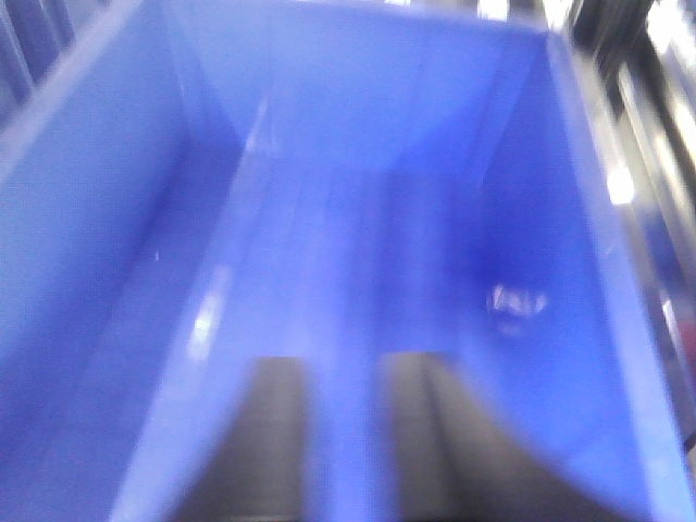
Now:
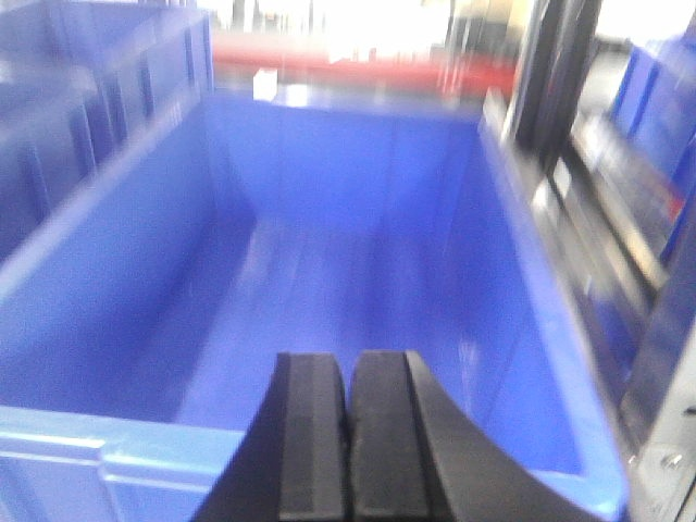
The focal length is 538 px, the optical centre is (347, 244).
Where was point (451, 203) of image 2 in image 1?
[493, 141]
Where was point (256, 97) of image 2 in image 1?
out of view
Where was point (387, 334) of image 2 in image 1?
[404, 324]
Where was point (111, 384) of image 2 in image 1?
[49, 411]
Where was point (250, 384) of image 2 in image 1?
[231, 400]
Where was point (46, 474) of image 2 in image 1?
out of view
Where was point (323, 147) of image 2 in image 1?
[329, 60]
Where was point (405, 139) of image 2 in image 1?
[440, 54]
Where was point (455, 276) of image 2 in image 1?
[490, 241]
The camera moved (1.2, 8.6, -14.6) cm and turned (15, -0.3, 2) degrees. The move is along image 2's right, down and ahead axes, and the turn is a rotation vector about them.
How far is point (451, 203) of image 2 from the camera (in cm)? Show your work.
Same point in image 1: (493, 141)
Lens distortion: small
Corrected for the turn = (493, 141) rotated by (-15, 0.3, -2) degrees = (492, 278)
Parallax in y = 278 − 203 = 75 px
Pixels from centre = 278 − 244 = 34 px
Depth = (focal length × move down − pixels from centre × move ahead) ÷ parallax = (538 × 8.6 − 34 × (-14.6)) ÷ 75 = (4626.8 − (-496.4)) ÷ 75 = 5123.2 ÷ 75 = 68.3 cm
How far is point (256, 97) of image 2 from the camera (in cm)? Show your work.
Same point in image 1: out of view, so can't triangulate
Estimated depth ≈ 64.7 cm
